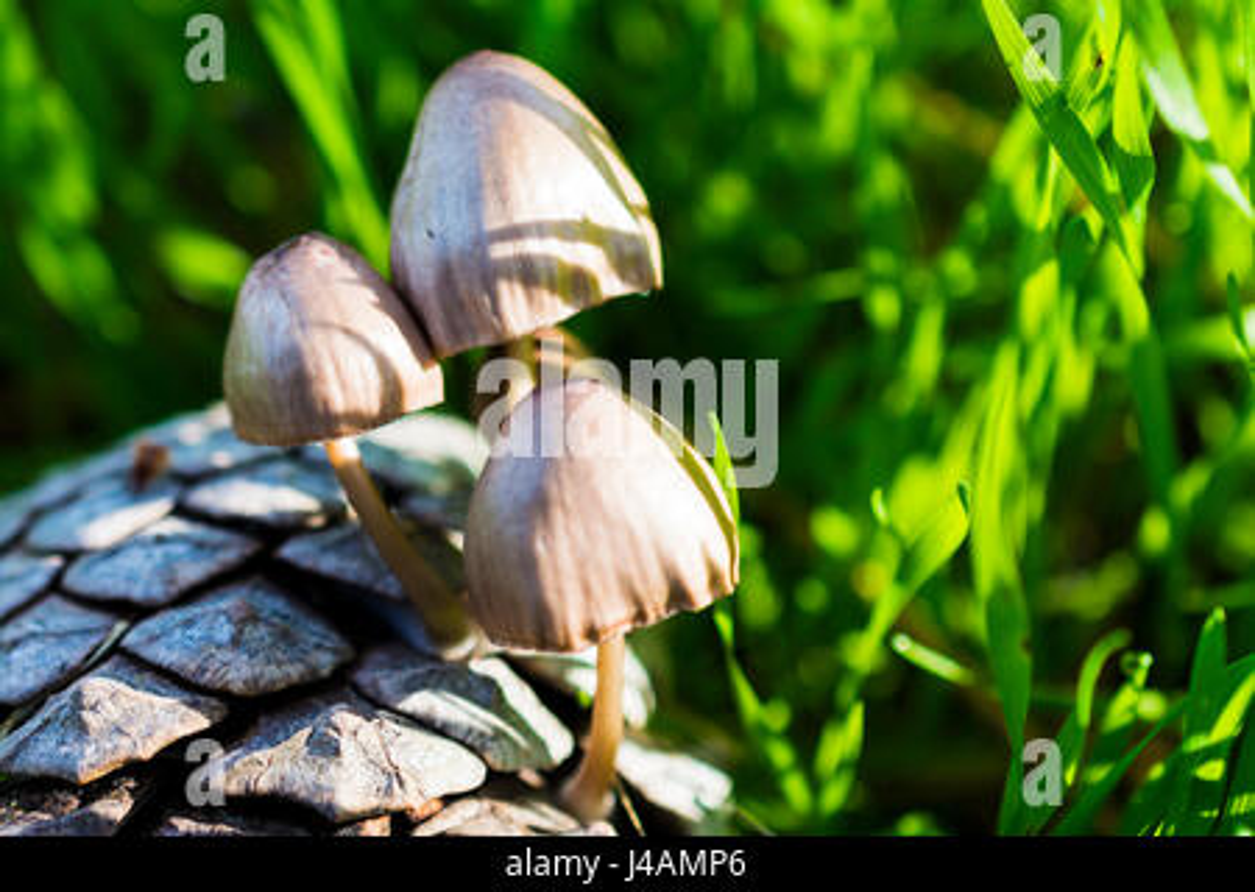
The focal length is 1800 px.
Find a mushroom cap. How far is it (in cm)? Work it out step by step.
Pixel: (514, 207)
Edge pixels: (492, 54), (528, 333)
Size in the image = √((528 - 492)² + (333 - 54)²) = 281 px
Physical size ≈ 2.1 cm
Depth = focal length · physical size / size in the image = 1800 · 2.1 / 281 = 13.5 cm
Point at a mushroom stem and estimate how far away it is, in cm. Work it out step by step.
Pixel: (400, 553)
Edge pixels: (330, 441), (461, 650)
Size in the image = √((461 - 330)² + (650 - 441)²) = 247 px
Physical size ≈ 2.0 cm
Depth = focal length · physical size / size in the image = 1800 · 2.0 / 247 = 14.6 cm
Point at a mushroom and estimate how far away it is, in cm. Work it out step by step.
Pixel: (595, 542)
Edge pixels: (589, 380), (595, 815)
Size in the image = √((595 - 589)² + (815 - 380)²) = 435 px
Physical size ≈ 3.1 cm
Depth = focal length · physical size / size in the image = 1800 · 3.1 / 435 = 12.8 cm
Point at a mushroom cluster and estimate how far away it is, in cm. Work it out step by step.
Pixel: (508, 288)
Edge pixels: (436, 82), (609, 806)
Size in the image = √((609 - 436)² + (806 - 82)²) = 744 px
Physical size ≈ 5.5 cm
Depth = focal length · physical size / size in the image = 1800 · 5.5 / 744 = 13.3 cm
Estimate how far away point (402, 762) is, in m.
0.132
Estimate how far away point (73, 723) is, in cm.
13.1
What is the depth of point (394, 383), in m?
0.134
